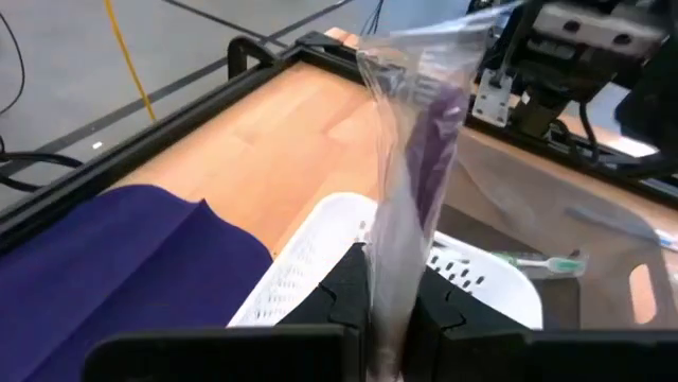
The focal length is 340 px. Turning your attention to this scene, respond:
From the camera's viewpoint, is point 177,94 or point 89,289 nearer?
point 89,289

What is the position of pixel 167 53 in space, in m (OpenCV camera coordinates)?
(-1.096, -0.886, 2.145)

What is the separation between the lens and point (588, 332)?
36 mm

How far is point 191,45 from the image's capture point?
7.441 feet

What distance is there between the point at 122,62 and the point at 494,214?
2.311m

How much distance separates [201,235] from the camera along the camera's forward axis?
0.281 meters

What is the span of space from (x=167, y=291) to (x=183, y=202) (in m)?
0.089

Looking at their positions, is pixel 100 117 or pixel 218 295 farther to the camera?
pixel 100 117

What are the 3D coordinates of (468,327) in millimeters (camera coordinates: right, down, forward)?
(22, 23, 58)

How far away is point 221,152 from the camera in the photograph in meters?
0.367

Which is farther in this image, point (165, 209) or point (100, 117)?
point (100, 117)

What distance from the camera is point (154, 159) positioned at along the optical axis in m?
0.340

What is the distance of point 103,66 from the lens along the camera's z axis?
1.913 m

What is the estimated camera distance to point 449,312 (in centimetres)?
6.4

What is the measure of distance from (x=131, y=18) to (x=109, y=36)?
12.58 inches

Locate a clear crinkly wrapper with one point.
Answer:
(424, 171)

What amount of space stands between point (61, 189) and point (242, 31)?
8.721ft

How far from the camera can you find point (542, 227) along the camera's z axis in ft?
1.111
